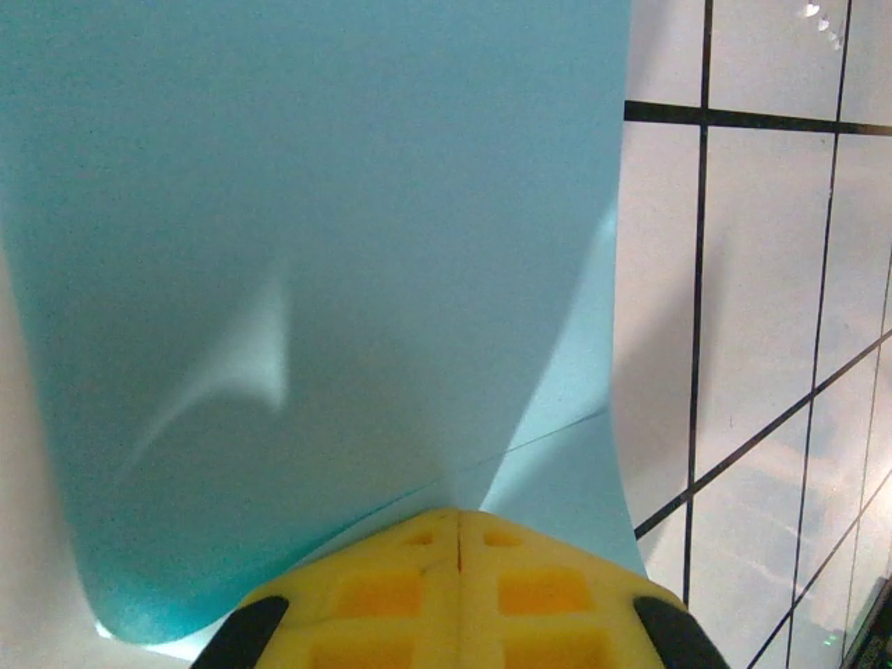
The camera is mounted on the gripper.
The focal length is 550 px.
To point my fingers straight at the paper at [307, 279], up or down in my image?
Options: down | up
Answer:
up
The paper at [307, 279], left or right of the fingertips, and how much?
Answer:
Left: 19 millimetres.
